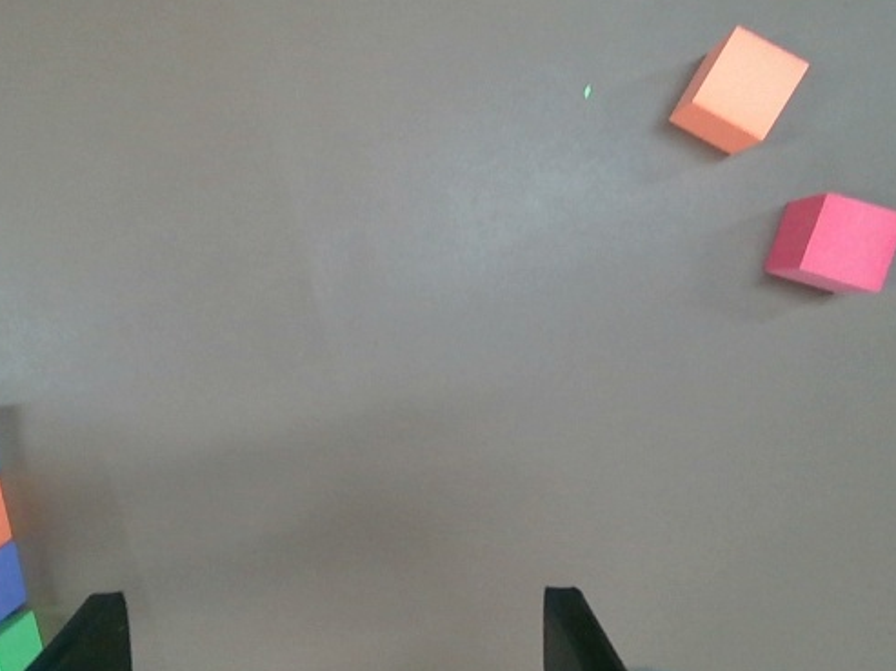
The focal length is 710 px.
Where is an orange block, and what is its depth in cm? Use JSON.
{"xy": [746, 80], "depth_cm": 51.2}
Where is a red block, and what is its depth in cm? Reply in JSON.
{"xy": [838, 242], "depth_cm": 52.1}
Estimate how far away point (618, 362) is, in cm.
59.7
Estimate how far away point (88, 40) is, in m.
0.611
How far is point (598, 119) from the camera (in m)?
0.582
